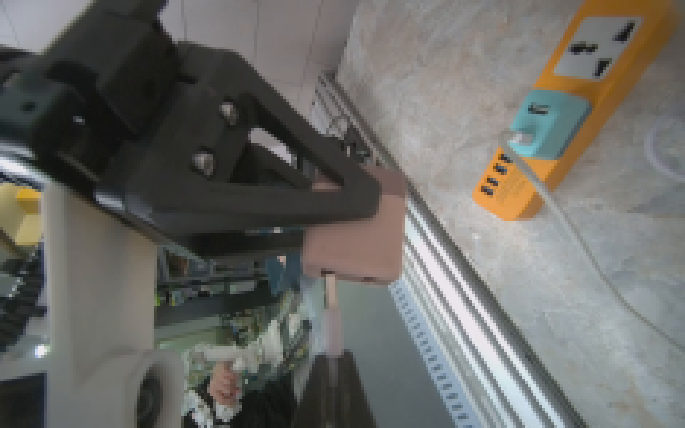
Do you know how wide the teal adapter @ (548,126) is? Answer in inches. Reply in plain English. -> roughly 1.8 in
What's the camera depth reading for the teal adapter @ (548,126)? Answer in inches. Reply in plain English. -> I'd estimate 6.6 in.
